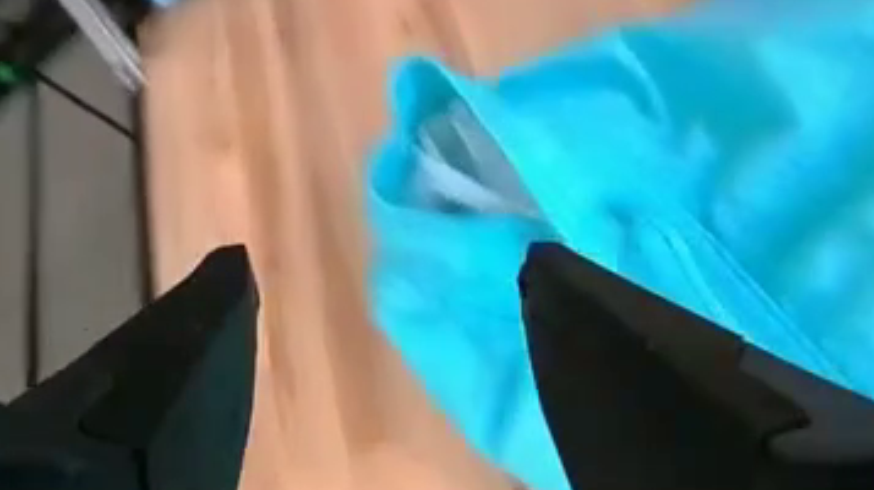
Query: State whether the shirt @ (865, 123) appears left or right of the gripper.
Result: right
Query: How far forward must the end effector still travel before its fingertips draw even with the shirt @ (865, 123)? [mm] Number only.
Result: 151
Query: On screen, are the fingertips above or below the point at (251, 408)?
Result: above
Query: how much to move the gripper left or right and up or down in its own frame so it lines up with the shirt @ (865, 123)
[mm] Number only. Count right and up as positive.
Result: [168, -28]
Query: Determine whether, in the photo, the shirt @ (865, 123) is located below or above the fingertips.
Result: above
